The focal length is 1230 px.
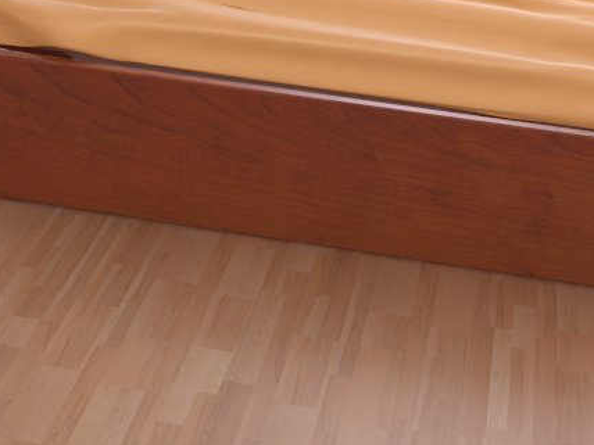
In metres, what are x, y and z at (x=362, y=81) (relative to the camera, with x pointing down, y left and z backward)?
(-0.25, -0.12, -2.15)

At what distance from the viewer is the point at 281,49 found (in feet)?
7.24

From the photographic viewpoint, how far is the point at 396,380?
1.93 m

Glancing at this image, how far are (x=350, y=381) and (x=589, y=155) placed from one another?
1.84ft

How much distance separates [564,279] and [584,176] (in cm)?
21

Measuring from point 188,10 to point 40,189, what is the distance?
430 mm

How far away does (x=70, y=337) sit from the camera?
1.99 meters

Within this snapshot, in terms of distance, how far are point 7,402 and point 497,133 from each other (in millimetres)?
894

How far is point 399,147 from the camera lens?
2.12 metres

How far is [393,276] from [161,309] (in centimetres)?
41

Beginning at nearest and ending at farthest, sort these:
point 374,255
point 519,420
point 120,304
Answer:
point 519,420 < point 120,304 < point 374,255

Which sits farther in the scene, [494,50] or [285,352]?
[494,50]

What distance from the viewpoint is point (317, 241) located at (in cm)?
225

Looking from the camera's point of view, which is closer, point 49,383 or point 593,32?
point 49,383

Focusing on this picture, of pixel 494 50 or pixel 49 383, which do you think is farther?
pixel 494 50

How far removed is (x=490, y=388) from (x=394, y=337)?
19 cm

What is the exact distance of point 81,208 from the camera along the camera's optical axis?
231 cm

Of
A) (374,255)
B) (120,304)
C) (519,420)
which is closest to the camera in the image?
(519,420)

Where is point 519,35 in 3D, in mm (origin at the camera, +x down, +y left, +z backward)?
(-358, -427, -2321)

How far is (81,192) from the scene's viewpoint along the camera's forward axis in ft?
7.52

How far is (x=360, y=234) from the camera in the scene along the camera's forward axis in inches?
87.6

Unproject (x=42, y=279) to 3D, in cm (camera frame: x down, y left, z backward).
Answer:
(9, 43, -212)

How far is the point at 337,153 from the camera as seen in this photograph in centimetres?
215
